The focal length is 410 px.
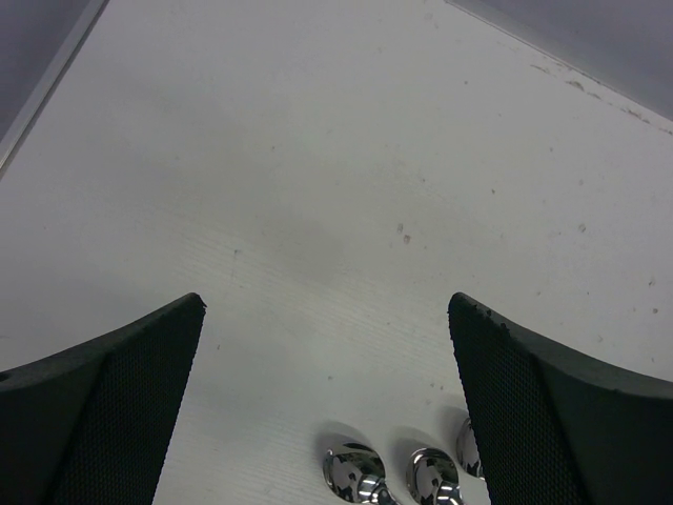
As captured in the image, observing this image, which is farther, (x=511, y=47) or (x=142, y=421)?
(x=511, y=47)

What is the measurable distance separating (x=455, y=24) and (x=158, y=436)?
430 mm

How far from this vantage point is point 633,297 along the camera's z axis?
392 mm

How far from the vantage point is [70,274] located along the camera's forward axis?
0.299 metres

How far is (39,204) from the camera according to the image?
30.3 centimetres

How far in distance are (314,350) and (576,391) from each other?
0.272 metres

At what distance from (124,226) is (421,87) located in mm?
284

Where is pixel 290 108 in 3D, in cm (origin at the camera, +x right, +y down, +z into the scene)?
(-4.5, -12.7, 35.3)

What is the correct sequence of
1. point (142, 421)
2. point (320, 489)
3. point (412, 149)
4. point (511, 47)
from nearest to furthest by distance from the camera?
1. point (142, 421)
2. point (320, 489)
3. point (412, 149)
4. point (511, 47)

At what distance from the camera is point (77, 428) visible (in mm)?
84

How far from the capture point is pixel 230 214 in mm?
329

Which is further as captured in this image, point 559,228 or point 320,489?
point 559,228

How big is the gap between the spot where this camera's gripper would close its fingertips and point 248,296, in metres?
0.186

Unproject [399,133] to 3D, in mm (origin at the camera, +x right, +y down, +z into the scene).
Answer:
(50, -111, 370)

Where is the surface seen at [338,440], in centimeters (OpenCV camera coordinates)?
(-0.4, 14.4, 31.8)

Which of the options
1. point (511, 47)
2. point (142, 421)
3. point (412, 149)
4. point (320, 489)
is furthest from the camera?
point (511, 47)

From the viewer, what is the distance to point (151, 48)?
1.110ft

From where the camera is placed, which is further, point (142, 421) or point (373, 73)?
point (373, 73)

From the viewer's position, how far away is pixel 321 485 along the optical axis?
310mm

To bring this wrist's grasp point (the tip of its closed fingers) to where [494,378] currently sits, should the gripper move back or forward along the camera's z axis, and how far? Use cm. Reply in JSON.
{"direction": "back", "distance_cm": 4.5}

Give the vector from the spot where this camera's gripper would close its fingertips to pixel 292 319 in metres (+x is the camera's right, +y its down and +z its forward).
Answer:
(-0.032, 0.026, 0.177)

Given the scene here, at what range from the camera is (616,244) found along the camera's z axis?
398 mm

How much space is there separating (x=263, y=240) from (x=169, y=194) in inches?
3.21

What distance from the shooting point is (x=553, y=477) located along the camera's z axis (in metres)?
0.074

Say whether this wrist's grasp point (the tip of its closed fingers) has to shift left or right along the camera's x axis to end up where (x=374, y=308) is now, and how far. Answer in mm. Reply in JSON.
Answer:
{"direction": "right", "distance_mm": 34}

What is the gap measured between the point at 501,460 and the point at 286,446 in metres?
0.244

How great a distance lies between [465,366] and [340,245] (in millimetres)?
221
